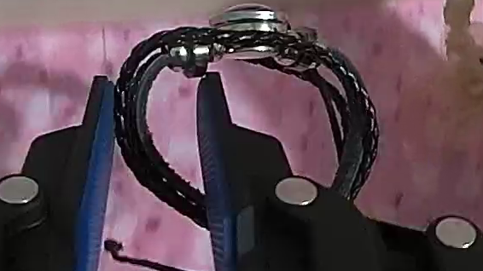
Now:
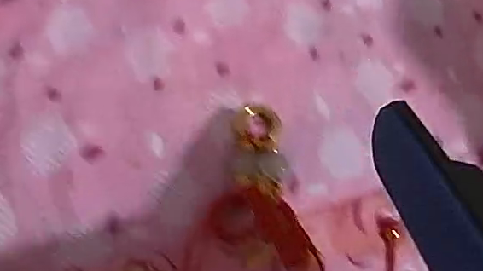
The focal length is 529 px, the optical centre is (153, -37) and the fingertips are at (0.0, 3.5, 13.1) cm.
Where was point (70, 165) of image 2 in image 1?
out of view
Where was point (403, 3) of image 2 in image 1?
[452, 184]
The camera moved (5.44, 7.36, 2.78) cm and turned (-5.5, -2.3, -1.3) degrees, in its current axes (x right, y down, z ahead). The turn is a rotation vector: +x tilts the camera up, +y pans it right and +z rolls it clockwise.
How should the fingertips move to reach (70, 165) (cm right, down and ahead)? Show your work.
In image 1: out of view, so can't triangulate
Depth ~ 14.1 cm
Right of the camera ~ -2.4 cm
Down from the camera ~ 5.8 cm
Offset = (right, down, depth) - fingertips = (-2.4, 5.8, 14.1) - (0.0, 3.5, 13.1) = (-2.4, 2.3, 1.0) cm
Would closing now pinch that exact spot? no
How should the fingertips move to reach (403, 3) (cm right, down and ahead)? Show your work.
In image 1: (452, 184)
Lens distortion: too large to triangulate
Depth ~ 17.8 cm
Right of the camera ~ 9.1 cm
Down from the camera ~ 1.5 cm
Offset = (right, down, depth) - fingertips = (9.1, 1.5, 17.8) - (0.0, 3.5, 13.1) = (9.1, -2.0, 4.7) cm
Would closing now pinch that exact spot? no
